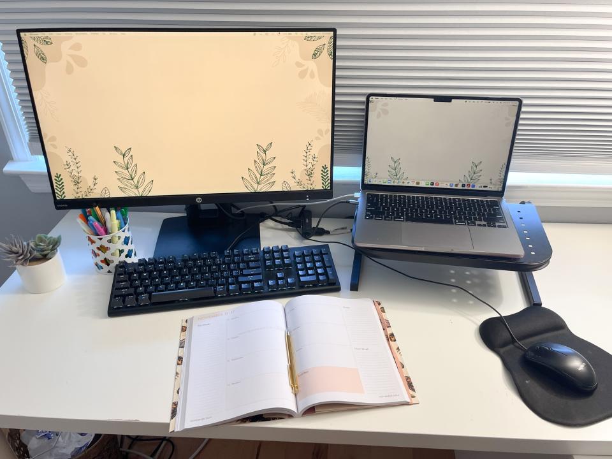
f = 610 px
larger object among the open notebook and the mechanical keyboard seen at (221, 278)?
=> the mechanical keyboard
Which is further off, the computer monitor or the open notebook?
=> the computer monitor
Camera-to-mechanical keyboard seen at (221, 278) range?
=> roughly 110.2 centimetres
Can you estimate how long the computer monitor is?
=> roughly 54.5 centimetres
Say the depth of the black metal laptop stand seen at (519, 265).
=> roughly 107.5 centimetres
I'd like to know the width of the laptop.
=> roughly 30.9 centimetres
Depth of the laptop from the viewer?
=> roughly 124.0 centimetres
